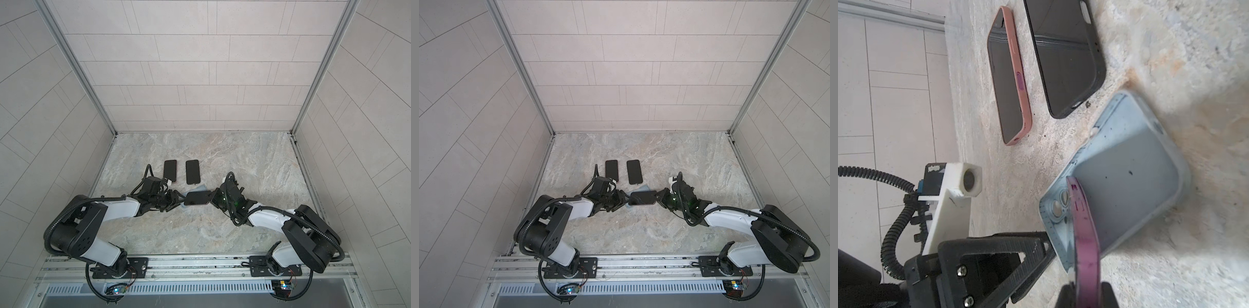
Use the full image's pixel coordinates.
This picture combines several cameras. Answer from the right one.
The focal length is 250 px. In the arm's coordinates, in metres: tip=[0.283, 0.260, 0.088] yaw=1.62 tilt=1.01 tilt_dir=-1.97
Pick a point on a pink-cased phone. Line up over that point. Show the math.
Pink-cased phone: at (1010, 76)
Where the gripper would land: (1191, 245)
Offset right in the picture ≈ -0.222 m
Offset up in the picture ≈ 0.117 m
Picture right, in the arm's axes = (cos(yaw), sin(yaw)) = (cos(1.62), sin(1.62)) = (-0.049, 0.999)
Picture up, in the arm's axes = (-sin(yaw), cos(yaw)) = (-0.999, -0.049)
Move = offset right × picture right + offset up × picture up = -0.222 × (-0.049, 0.999) + 0.117 × (-0.999, -0.049) = (-0.106, -0.228) m
Goal = tip + move = (0.283, 0.260) + (-0.106, -0.228) = (0.177, 0.032) m
Distance to move = √((-0.106)² + (-0.228)²) = 0.251 m
Lined up already (within 0.02 m)? 0.251 ≥ 0.02, so no
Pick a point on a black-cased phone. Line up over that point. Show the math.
Black-cased phone: at (1060, 22)
Where the gripper would land: (1191, 245)
Offset right in the picture ≈ -0.113 m
Offset up in the picture ≈ 0.142 m
Picture right, in the arm's axes = (cos(yaw), sin(yaw)) = (cos(1.62), sin(1.62)) = (-0.049, 0.999)
Picture up, in the arm's axes = (-sin(yaw), cos(yaw)) = (-0.999, -0.049)
Move = offset right × picture right + offset up × picture up = -0.113 × (-0.049, 0.999) + 0.142 × (-0.999, -0.049) = (-0.136, -0.120) m
Goal = tip + move = (0.283, 0.260) + (-0.136, -0.120) = (0.147, 0.140) m
Distance to move = √((-0.136)² + (-0.120)²) = 0.181 m
Lined up already (within 0.02 m)? 0.181 ≥ 0.02, so no
